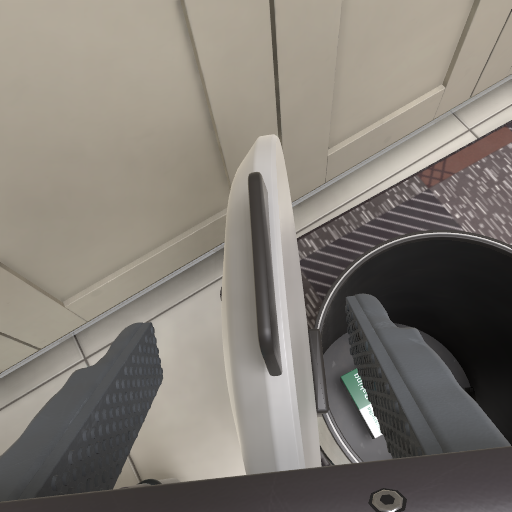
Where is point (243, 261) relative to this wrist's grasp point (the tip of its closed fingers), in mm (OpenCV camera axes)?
(-4, -29, 12)

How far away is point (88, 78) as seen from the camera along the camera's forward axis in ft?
1.19

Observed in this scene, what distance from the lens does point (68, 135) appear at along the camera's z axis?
39.4cm

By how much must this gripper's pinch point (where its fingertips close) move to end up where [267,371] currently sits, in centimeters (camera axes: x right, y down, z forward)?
(0.6, 1.1, -0.7)

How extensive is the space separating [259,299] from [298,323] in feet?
0.34

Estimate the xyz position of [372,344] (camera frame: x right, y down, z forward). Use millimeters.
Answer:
(33, 25, 134)

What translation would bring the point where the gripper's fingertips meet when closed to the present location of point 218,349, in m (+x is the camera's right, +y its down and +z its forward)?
(-0.060, 0.121, 0.602)

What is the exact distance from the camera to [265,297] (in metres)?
0.16

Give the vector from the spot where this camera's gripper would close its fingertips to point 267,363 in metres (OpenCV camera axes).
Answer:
(0.005, 0.006, -0.018)

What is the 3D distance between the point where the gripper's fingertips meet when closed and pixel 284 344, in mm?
14

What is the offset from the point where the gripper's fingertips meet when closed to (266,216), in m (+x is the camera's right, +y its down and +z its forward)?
(0.005, -0.046, 0.001)

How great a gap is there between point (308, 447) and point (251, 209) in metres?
0.11

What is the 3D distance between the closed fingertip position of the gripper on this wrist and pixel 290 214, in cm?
15.6

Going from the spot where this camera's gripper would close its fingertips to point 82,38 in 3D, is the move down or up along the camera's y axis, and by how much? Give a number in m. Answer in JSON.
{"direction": "up", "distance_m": 0.182}

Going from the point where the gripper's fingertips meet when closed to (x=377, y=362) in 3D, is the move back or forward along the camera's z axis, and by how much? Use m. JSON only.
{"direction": "back", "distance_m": 0.058}

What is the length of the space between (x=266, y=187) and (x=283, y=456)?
0.11 metres

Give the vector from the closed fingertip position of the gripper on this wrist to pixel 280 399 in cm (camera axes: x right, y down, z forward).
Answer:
(1.0, 2.1, -0.8)

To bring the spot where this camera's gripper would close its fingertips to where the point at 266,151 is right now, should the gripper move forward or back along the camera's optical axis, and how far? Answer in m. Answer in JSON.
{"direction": "forward", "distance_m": 0.046}

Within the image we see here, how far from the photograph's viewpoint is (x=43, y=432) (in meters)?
0.11

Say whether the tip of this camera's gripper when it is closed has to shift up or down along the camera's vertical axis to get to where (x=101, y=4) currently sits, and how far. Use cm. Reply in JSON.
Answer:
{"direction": "up", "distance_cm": 19.9}
